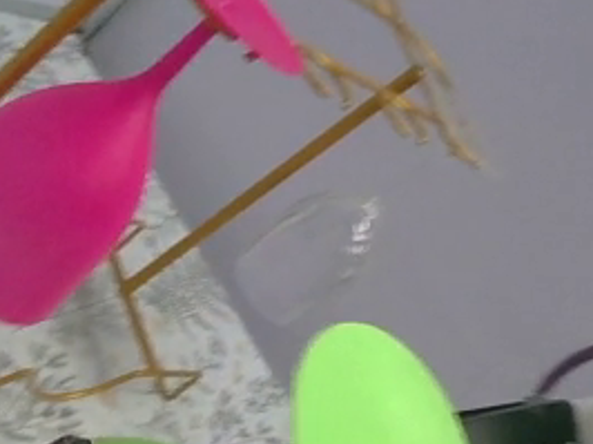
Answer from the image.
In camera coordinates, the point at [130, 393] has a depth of 68.9 cm.
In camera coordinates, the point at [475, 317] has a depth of 83.5 cm.
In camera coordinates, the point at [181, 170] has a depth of 96.2 cm.
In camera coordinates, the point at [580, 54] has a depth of 78.4 cm.
